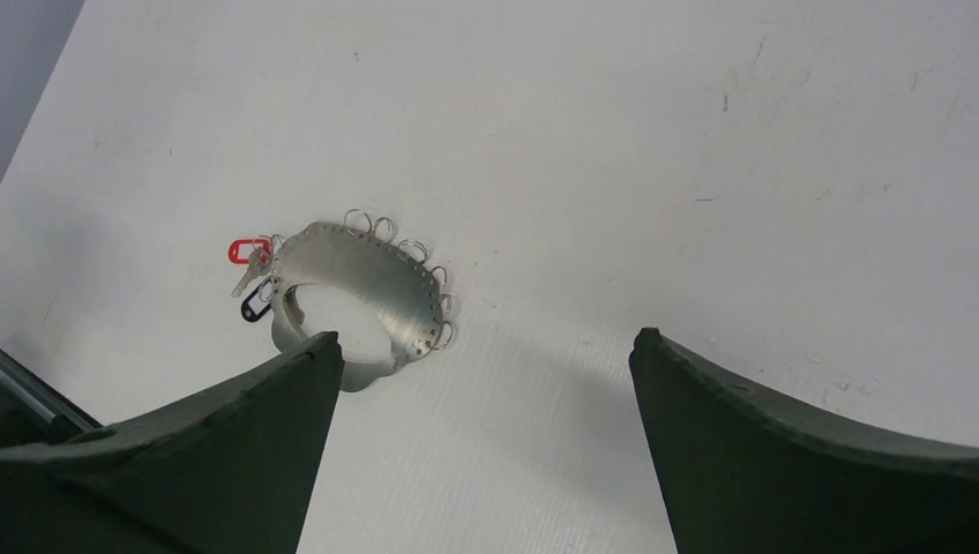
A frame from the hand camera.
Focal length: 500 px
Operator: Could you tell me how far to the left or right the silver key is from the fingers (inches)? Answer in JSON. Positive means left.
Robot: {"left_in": 8.1}
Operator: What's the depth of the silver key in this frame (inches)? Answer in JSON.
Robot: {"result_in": 17.6}
